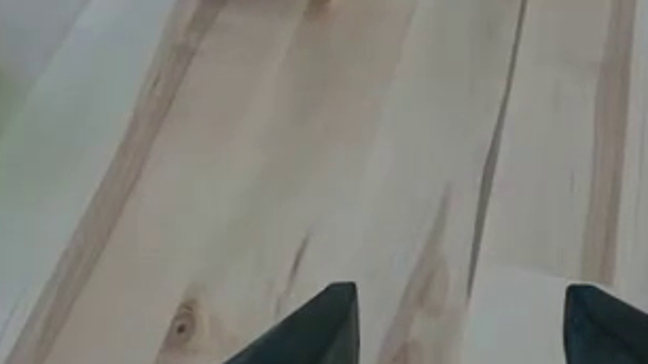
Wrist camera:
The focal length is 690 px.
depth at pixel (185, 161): 248 millimeters.
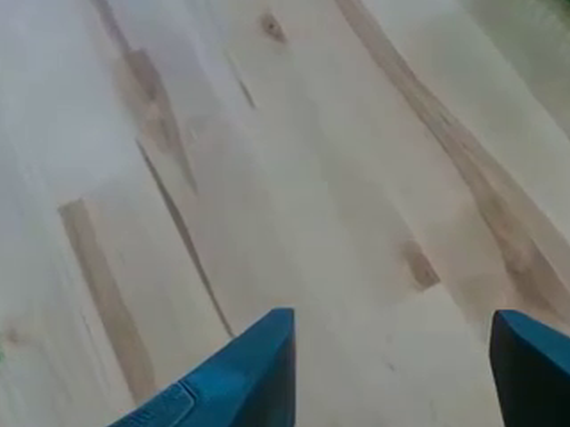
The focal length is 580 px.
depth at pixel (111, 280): 254 millimeters.
